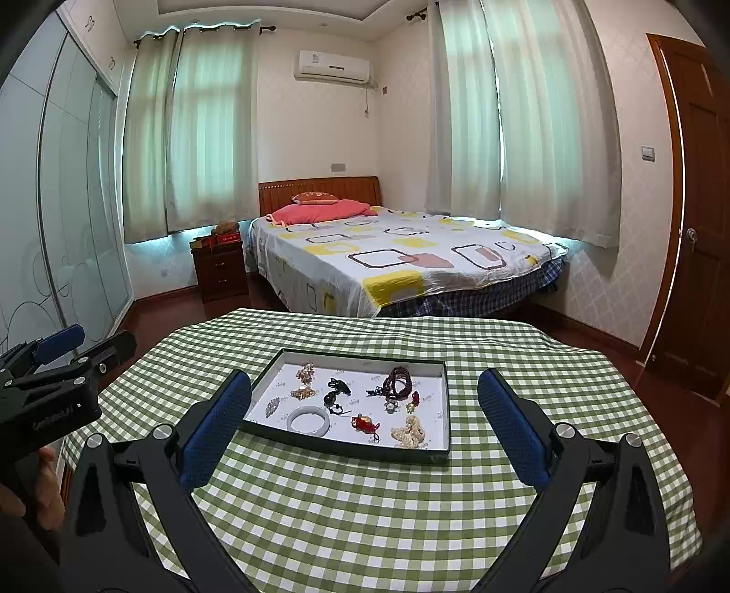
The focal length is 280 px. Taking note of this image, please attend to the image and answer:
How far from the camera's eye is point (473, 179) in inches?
73.99

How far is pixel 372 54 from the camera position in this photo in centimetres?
242.5

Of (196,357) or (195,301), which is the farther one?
(195,301)

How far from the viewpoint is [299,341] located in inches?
25.90

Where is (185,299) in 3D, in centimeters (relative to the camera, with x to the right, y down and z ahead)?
(-167.2, 4.8, 223.5)

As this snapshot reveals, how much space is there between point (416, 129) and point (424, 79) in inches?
21.25

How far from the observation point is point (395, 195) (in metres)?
2.889

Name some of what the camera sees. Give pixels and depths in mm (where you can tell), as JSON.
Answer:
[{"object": "white bangle", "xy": [308, 420]}, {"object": "dark-rimmed tray", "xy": [351, 449], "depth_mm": 344}, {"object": "wooden door", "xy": [703, 219]}, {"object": "red charm", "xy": [363, 423], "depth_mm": 404}, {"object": "black pendant", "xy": [338, 387], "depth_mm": 489}, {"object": "bed", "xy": [402, 260], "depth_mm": 1046}]

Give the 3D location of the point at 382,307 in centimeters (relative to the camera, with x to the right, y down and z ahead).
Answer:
(5.4, 4.1, 85.9)

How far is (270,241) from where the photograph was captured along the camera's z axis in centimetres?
181.0

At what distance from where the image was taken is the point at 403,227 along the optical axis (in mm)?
1786

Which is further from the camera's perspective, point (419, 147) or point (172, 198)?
point (419, 147)

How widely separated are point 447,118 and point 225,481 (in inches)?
99.64

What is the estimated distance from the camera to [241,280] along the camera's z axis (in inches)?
90.37

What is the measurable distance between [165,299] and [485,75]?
335.7cm

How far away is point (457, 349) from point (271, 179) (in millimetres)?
2586

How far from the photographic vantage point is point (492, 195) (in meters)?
1.811

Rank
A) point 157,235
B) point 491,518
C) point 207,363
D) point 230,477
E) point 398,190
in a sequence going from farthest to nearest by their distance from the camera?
point 398,190, point 157,235, point 207,363, point 230,477, point 491,518
